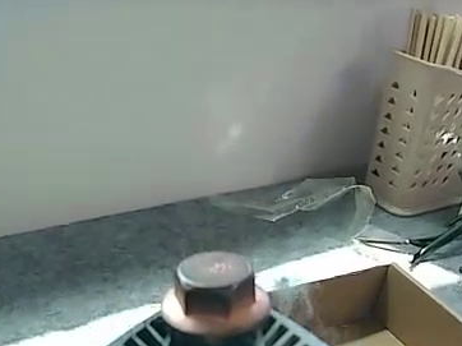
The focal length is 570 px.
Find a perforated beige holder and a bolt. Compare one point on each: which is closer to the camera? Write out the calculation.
Perforated beige holder: pixel (443, 115), depth ≈ 57.1 cm
Bolt: pixel (213, 281), depth ≈ 11.1 cm
Comparison: 11.1 < 57.1
Closer: bolt
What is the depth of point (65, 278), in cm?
45.9
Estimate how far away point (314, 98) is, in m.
0.612
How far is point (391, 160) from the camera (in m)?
0.599
